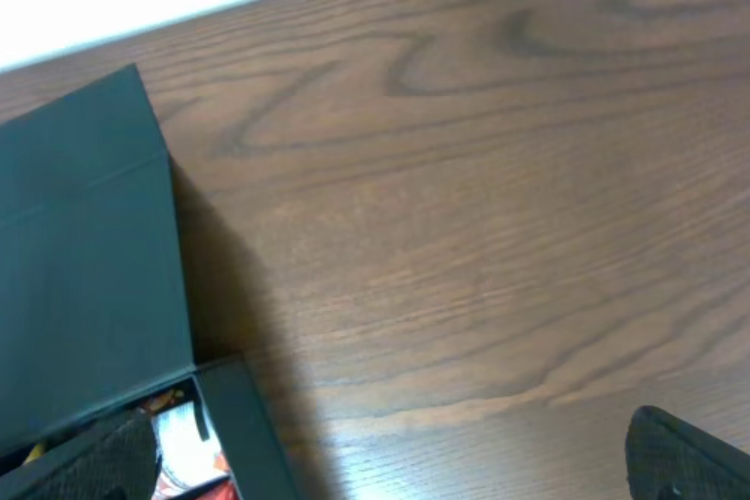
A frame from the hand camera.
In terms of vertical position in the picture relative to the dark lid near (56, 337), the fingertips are further down.
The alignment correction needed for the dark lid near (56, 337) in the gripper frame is 8.7 in to the left and 4.2 in down.
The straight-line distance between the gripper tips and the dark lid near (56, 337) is 12.6 in.
